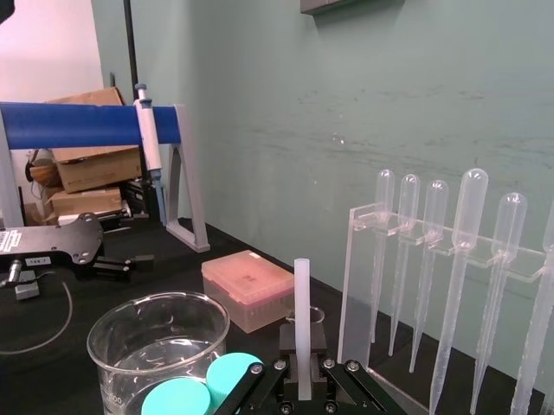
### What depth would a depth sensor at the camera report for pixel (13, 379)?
13.5 inches

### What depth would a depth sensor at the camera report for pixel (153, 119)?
22.7 inches

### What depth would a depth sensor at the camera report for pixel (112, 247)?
26.5 inches

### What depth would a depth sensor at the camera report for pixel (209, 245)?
26.3 inches

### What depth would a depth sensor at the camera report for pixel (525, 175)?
21.0 inches

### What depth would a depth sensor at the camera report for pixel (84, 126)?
21.1 inches

